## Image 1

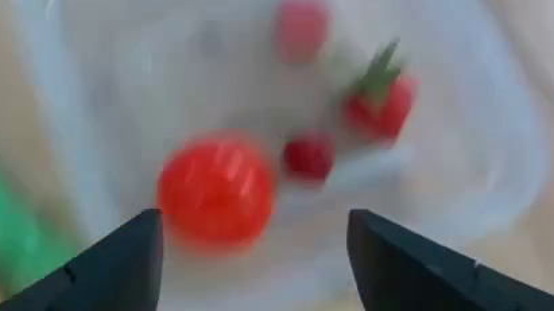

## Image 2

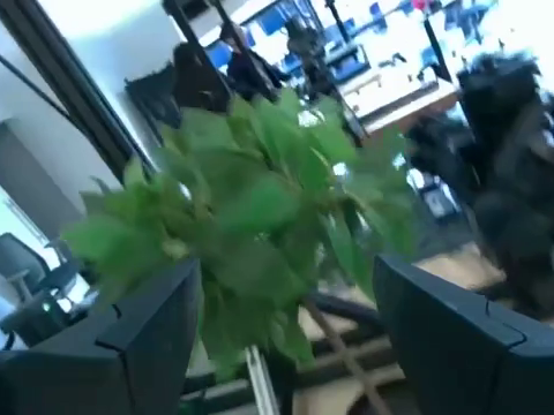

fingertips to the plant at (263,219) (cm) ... 11
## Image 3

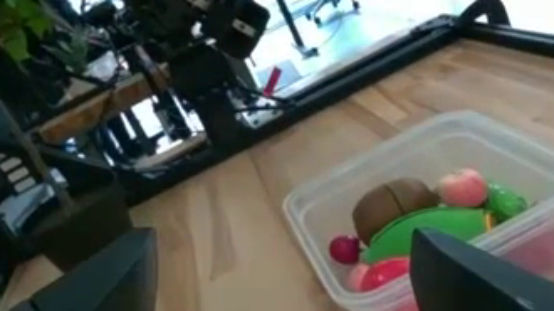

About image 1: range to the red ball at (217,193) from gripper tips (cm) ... 8
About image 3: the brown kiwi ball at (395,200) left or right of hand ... right
